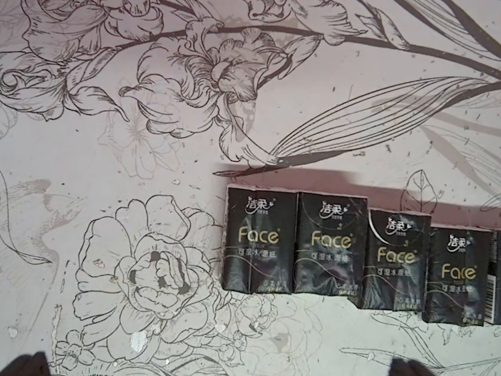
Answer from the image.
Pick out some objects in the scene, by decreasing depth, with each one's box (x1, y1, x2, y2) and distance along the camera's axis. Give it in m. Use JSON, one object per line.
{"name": "black tissue pack", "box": [424, 227, 492, 325], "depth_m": 0.263}
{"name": "black tissue pack", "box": [362, 210, 430, 312], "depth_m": 0.255}
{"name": "black tissue pack", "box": [293, 192, 368, 303], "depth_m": 0.250}
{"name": "black tissue pack", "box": [222, 187, 297, 293], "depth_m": 0.243}

